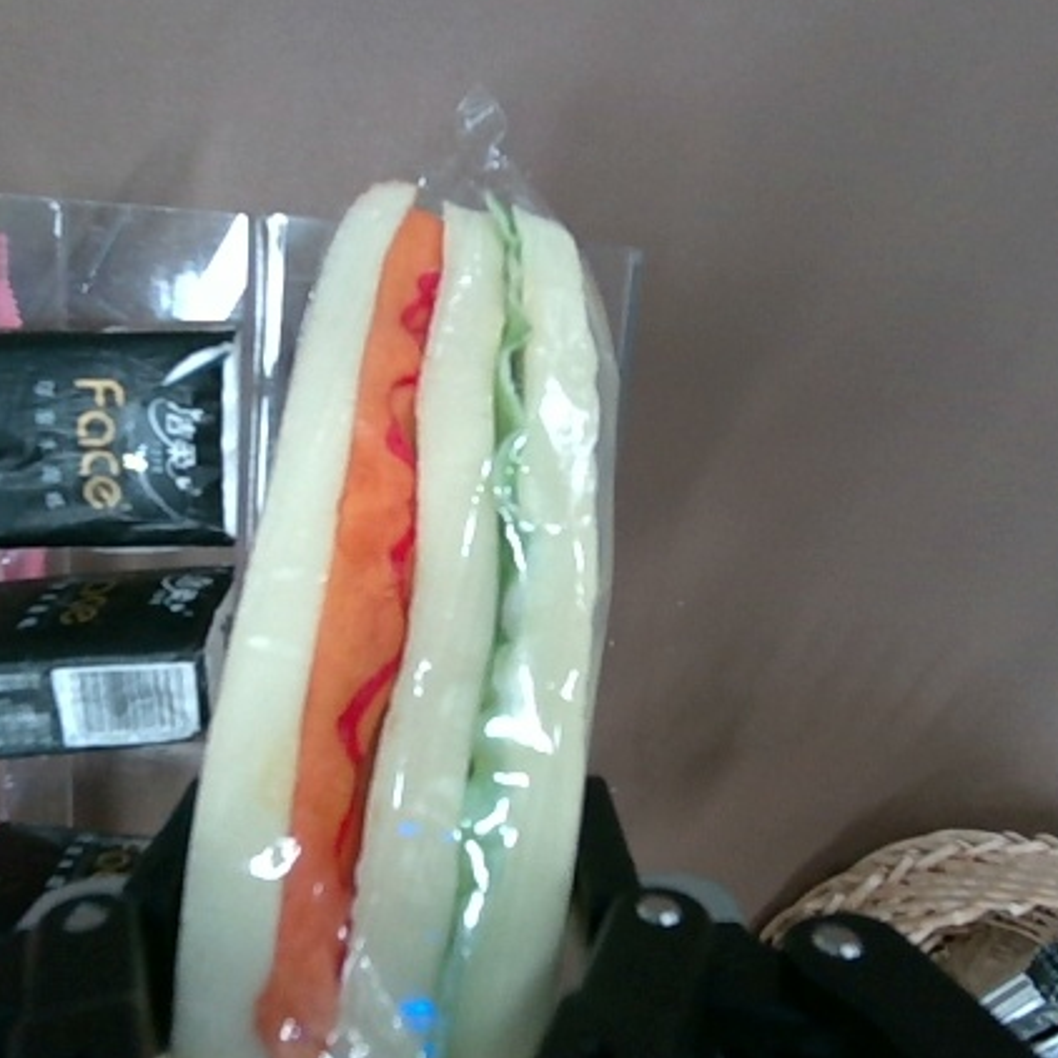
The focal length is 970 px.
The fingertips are 21.0 centimetres off the work surface.
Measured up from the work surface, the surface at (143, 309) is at 0.0 centimetres.
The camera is 34.9 centimetres above the work surface.
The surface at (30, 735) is 14.5 centimetres above the work surface.
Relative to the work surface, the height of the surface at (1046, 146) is 0.0 centimetres.
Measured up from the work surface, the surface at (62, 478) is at 12.2 centimetres.
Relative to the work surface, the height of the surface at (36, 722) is 14.6 centimetres.
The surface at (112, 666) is 14.5 centimetres above the work surface.
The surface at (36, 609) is 12.6 centimetres above the work surface.
